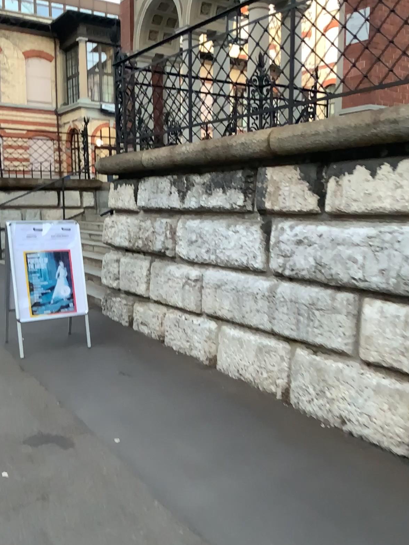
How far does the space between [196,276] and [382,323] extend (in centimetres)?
200

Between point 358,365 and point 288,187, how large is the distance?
4.37 ft

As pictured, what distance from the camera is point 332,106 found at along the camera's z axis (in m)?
3.51

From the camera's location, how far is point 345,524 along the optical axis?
8.02 ft

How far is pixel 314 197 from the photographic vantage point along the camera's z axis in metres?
3.67

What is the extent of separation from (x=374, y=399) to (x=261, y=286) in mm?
1222

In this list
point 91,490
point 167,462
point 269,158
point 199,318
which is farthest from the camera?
point 199,318

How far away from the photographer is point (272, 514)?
2.53 meters

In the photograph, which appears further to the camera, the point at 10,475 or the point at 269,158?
the point at 269,158

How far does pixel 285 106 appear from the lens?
12.9 feet

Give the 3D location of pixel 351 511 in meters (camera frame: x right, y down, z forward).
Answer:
(0.68, 1.11, 2.54)

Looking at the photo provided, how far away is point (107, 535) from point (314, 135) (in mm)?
2495

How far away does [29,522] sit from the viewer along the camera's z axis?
2481mm

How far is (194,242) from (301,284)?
4.57 ft

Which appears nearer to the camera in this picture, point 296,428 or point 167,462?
point 167,462

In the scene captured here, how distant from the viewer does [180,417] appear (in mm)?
3598

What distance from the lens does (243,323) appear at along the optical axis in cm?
427

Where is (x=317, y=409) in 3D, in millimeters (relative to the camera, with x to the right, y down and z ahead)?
(739, 902, 3622)

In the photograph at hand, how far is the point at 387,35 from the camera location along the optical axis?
10.5 feet

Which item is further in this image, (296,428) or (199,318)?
(199,318)

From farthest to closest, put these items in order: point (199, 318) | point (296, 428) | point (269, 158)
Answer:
point (199, 318)
point (269, 158)
point (296, 428)

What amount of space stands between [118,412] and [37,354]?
1638mm

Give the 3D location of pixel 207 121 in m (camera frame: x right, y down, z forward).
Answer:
(0.02, -1.27, 4.70)
